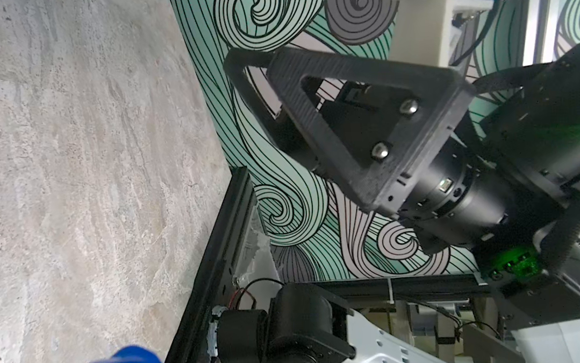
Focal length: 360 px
**Camera-to-spot at (162, 71) range? Use cm.**
40.2 centimeters

**What margin of depth does the spot at (178, 97) have over the spot at (95, 343)? Use cm.**
20.0 centimeters

**Give me the direct distance from the spot at (216, 332) to the spot at (95, 343). Use cm.**
17.3 centimeters

**Could you estimate how far the spot at (535, 7) is from the camera? Use cm.**
53.9 centimeters

**The spot at (573, 362) is how far from the camera? Use cm.**
31.1 centimeters

**I'd like to know the distance between the spot at (178, 97) and the spot at (535, 7). Use cm.**
44.1 centimeters

